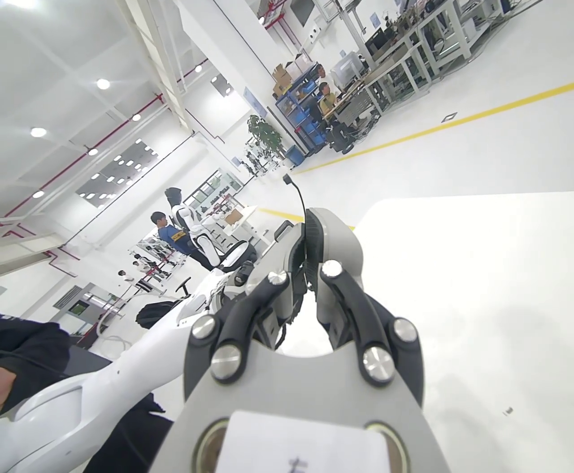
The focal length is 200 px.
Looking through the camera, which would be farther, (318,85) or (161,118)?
(161,118)

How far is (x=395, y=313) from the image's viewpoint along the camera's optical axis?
419 millimetres

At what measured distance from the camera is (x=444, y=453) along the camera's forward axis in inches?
9.99

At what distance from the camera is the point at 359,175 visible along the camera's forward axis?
273.1 cm

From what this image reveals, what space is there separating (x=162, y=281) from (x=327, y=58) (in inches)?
271.36

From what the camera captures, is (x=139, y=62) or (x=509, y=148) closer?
(x=509, y=148)

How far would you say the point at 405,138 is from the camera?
2.56 meters

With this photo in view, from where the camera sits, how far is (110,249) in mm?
5266

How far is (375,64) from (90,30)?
5.03m

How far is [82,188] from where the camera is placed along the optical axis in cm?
512.1

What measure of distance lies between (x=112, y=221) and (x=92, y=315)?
2.29 m

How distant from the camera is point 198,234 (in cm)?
267.5

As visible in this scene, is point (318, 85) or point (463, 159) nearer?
point (463, 159)

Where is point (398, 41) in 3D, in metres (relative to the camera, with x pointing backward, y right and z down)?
(-3.036, 1.439, -2.728)

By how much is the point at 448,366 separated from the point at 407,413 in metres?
0.37

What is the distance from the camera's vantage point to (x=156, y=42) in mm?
4138

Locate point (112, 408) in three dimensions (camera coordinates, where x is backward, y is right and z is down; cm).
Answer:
(-30.7, -29.6, 29.0)

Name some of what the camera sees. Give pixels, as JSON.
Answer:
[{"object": "thin black zip tie", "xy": [287, 180]}]
